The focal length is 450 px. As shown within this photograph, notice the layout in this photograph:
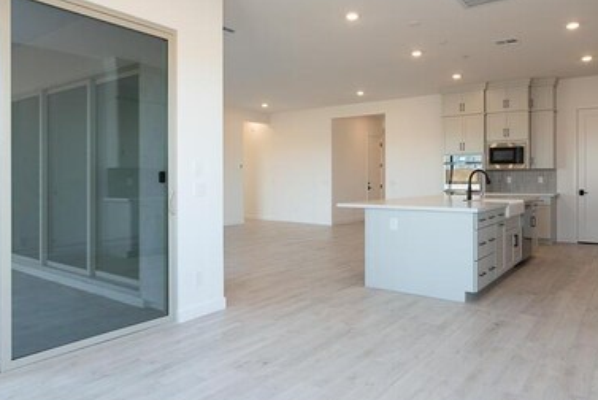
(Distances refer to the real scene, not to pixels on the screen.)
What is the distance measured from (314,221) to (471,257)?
6972 millimetres

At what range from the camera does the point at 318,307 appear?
4.17 meters

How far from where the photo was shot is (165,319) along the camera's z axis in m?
3.68

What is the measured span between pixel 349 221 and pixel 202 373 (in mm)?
8627

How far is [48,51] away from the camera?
3.00m

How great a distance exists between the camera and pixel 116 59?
3.37 meters

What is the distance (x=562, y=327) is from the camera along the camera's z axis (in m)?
3.54

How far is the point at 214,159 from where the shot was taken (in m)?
3.94

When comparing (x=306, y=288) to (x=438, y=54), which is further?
(x=438, y=54)

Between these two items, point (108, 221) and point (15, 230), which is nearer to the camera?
point (15, 230)

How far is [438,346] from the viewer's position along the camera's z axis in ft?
10.4

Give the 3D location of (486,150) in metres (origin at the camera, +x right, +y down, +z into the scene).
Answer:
(3.41, -0.92, 8.06)

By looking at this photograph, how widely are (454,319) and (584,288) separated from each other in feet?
6.55

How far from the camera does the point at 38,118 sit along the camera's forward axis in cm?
296

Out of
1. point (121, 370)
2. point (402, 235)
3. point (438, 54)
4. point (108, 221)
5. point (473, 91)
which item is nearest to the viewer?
point (121, 370)

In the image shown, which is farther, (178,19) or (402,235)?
(402,235)

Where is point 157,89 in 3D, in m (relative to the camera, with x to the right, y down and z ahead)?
(-1.12, -0.88, 3.59)

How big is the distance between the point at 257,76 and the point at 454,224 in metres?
4.79

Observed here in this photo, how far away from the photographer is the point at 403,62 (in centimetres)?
678

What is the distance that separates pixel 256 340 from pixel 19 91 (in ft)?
7.46

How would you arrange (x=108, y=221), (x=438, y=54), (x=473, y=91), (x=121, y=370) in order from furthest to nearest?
(x=473, y=91)
(x=438, y=54)
(x=108, y=221)
(x=121, y=370)

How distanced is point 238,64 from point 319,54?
1366 mm

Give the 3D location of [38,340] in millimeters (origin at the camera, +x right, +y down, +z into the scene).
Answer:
(-1663, 893, 3000)
